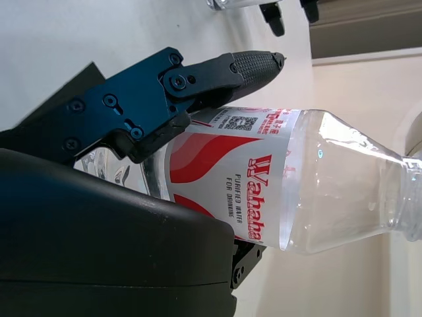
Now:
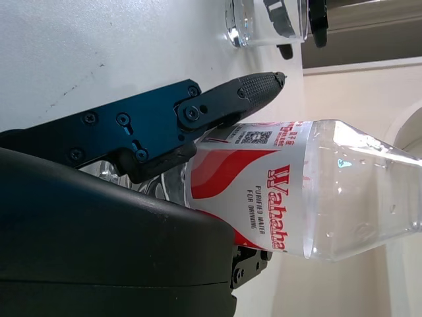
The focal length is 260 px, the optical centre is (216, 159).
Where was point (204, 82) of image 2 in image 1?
[166, 38]
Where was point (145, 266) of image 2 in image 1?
on the gripper
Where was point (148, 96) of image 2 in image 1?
on the gripper
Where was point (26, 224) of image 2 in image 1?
on the gripper
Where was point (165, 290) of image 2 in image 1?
on the gripper
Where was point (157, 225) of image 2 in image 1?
on the gripper
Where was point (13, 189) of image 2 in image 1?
on the gripper
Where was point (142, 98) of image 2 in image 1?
on the gripper
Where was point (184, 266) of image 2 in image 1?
on the gripper
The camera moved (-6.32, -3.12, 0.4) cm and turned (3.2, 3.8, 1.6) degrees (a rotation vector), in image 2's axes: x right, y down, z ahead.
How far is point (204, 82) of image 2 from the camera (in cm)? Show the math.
Match in image 1: (166, 38)
Lens distortion: small
Without the rotation = (166, 38) rotated by (-3.2, -3.8, -1.6) degrees = (146, 55)
Disparity in x = 146 - 204 = -58 px
Pixels from centre = 146 - 216 = -70 px
Depth = (focal length * move right - pixels from centre * move ahead) / disparity = (260 * (-6.32) - (-70) * 0.4) / (-58) = (-1643.2 - (-28)) / (-58) = -1615.2 / (-58) = 27.8 cm
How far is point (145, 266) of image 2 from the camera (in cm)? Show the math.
Match in image 1: it moves with the camera, so can't triangulate
Depth ≈ 6.2 cm
